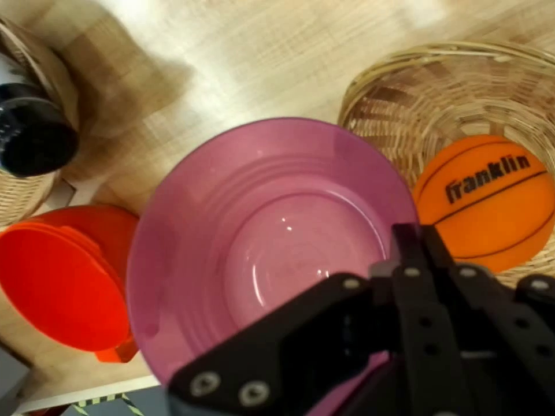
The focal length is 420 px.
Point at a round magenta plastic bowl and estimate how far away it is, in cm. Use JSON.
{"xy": [274, 210], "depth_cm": 20.6}
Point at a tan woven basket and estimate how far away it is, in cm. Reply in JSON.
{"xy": [448, 91], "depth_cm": 28.3}
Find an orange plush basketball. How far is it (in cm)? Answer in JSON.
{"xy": [485, 188], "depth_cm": 27.4}
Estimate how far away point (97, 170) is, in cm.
40.8
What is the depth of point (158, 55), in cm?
33.7
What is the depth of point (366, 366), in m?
0.12
